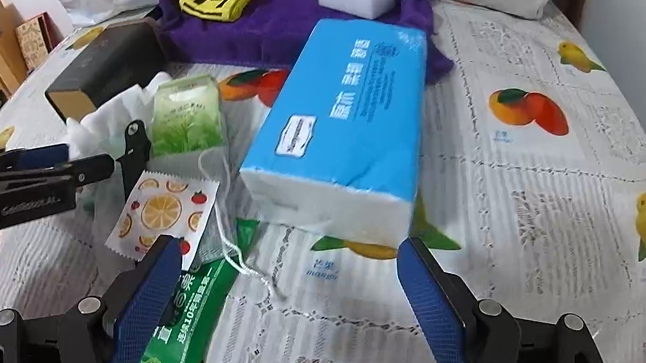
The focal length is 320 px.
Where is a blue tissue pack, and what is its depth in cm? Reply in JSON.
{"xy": [330, 163], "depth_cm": 15.2}
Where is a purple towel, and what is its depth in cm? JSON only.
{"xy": [246, 47], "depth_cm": 29.6}
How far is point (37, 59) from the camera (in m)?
0.731
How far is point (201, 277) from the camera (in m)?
0.173
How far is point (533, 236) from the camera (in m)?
0.159
